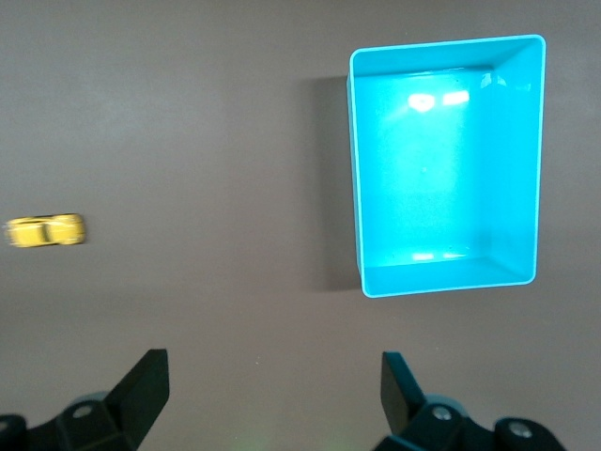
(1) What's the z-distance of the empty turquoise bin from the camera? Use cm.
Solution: 56.6 centimetres.
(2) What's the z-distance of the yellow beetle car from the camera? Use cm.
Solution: 56.5 centimetres.
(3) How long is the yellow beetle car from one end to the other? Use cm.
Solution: 12.6 centimetres.
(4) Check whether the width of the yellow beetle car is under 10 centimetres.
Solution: Yes.
